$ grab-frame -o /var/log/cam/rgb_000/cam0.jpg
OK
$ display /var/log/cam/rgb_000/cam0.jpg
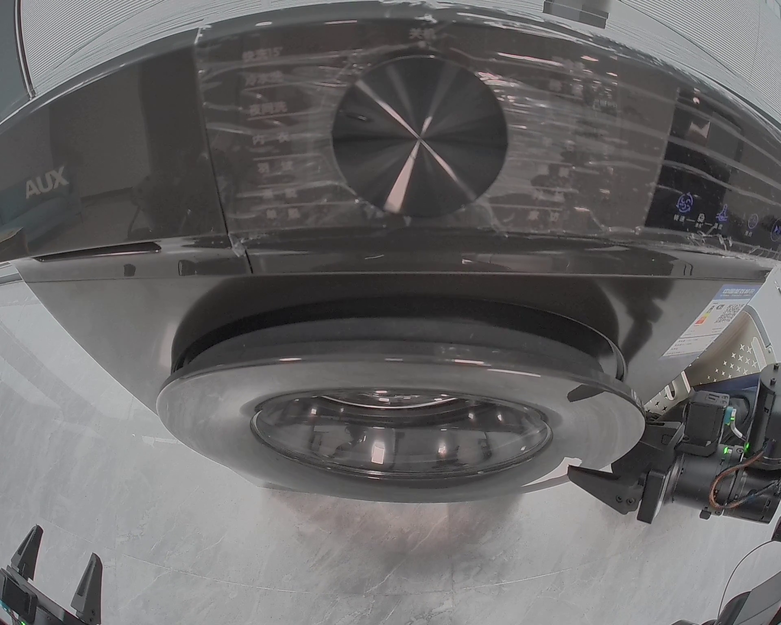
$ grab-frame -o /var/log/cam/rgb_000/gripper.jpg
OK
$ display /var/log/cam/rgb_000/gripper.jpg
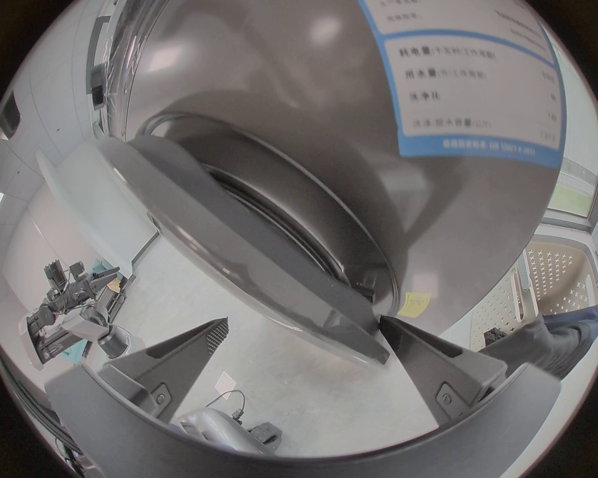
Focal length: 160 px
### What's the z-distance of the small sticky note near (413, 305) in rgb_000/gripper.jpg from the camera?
110 millimetres

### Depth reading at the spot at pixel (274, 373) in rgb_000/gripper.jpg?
498 millimetres

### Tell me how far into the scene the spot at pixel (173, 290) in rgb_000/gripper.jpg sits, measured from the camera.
1155 millimetres

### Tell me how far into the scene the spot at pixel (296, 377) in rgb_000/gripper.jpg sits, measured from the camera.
465 millimetres

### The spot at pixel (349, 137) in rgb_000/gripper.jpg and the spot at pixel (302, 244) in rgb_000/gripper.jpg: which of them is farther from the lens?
the spot at pixel (302, 244) in rgb_000/gripper.jpg

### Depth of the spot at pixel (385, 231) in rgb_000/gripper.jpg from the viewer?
73 millimetres

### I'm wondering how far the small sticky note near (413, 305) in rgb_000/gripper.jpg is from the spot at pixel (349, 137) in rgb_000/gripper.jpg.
133 millimetres

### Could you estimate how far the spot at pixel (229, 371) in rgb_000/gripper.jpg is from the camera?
550 millimetres

